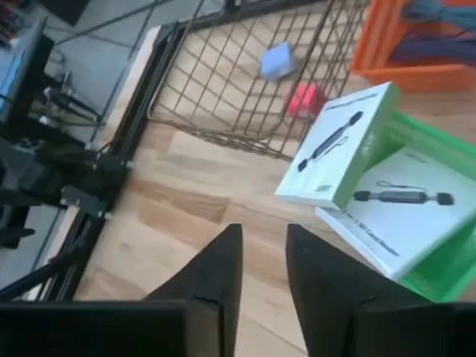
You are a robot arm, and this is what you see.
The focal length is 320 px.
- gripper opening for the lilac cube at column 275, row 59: 5 cm
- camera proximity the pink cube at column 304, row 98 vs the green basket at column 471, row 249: the green basket
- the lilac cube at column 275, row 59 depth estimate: 45 cm
